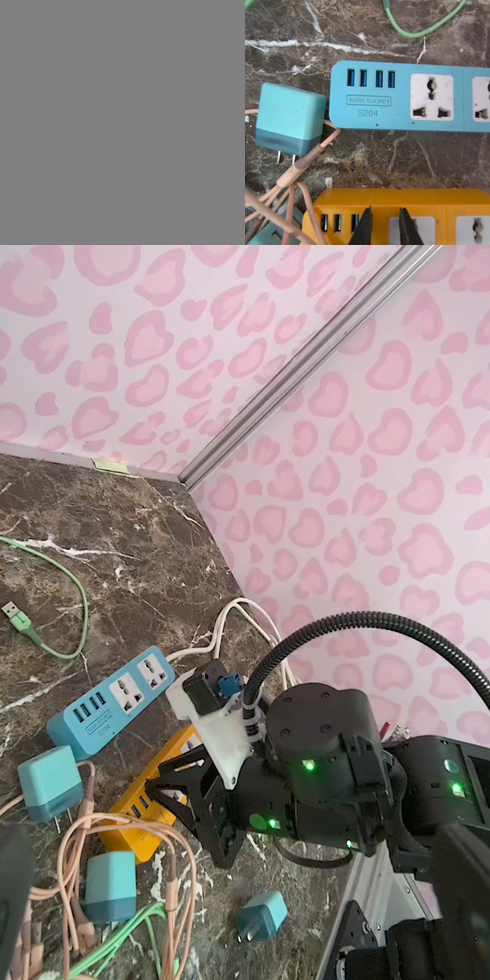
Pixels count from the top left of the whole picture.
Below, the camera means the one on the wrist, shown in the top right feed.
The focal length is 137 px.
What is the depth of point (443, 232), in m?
0.100
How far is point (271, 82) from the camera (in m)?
0.131
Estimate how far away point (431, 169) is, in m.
0.134
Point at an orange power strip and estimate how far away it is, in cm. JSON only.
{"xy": [423, 199], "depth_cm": 11.0}
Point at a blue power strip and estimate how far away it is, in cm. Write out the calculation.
Pixel: (427, 97)
Opposite edges: (429, 130), (432, 65)
Span in the image = √((432 - 429)² + (130 - 65)²) = 65 px
Actual span ≈ 4.8 cm
Distance = focal length × actual span / span in the image = 137 × 4.8 / 65 = 10.1 cm
